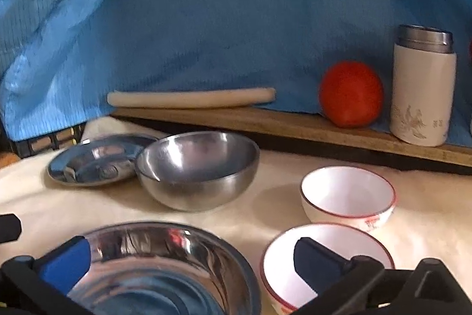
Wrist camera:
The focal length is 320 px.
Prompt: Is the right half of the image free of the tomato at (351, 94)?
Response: no

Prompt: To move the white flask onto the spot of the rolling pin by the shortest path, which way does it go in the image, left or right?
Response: left

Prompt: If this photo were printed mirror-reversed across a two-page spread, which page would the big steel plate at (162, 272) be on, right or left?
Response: right

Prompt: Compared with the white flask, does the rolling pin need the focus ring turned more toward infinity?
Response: yes

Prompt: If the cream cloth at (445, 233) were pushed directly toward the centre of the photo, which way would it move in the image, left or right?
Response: left

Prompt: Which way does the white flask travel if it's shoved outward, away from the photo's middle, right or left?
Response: right

